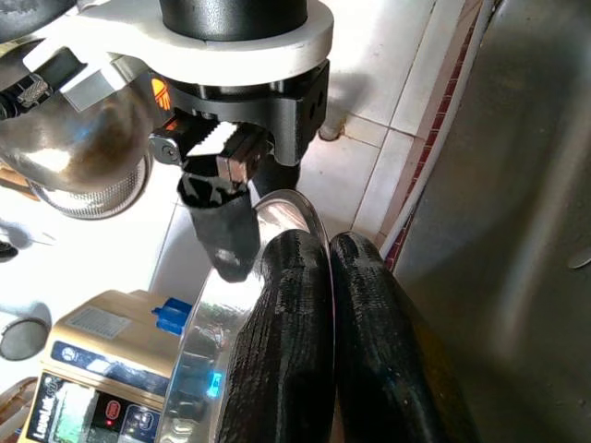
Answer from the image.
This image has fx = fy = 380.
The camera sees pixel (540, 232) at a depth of 39 cm.
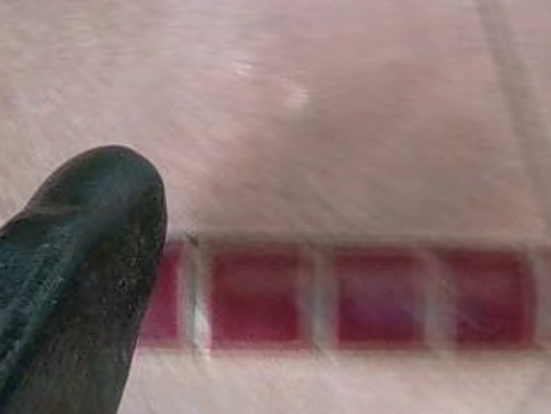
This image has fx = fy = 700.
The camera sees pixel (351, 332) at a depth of 12 cm.
